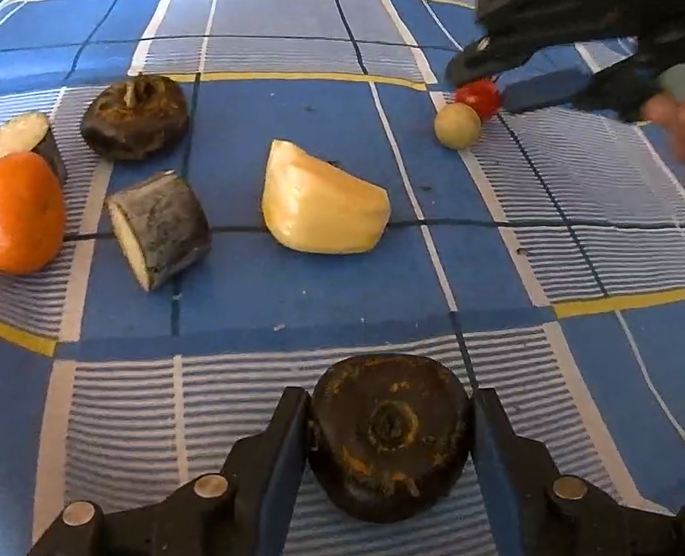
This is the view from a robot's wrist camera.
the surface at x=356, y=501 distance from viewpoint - 9.5 centimeters
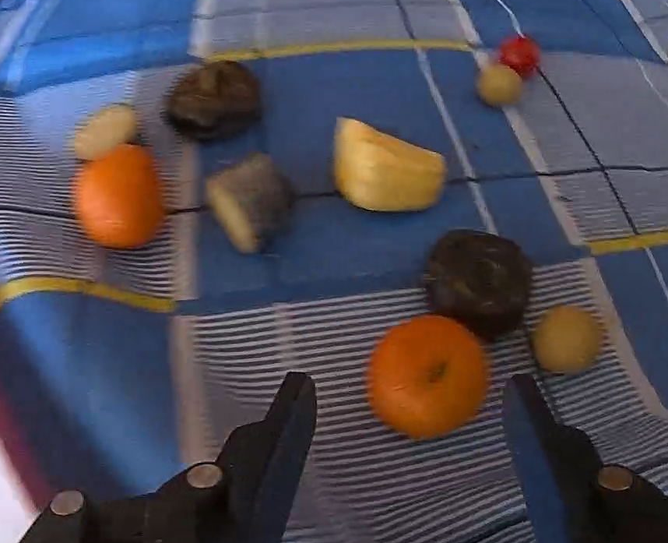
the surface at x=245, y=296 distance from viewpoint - 18.7 centimeters
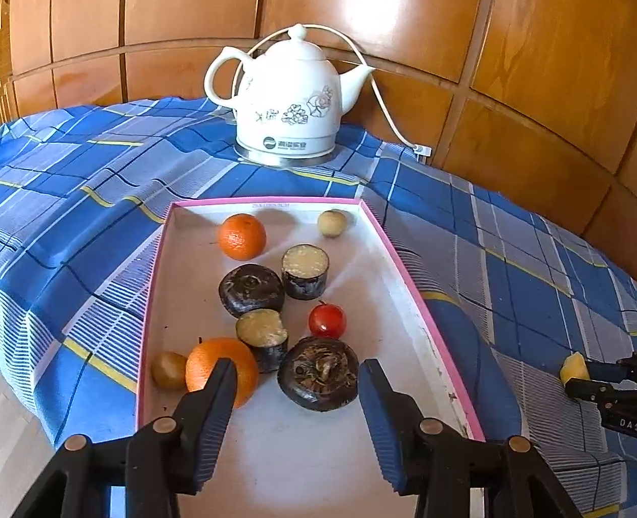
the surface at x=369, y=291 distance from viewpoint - 25.6 centimeters
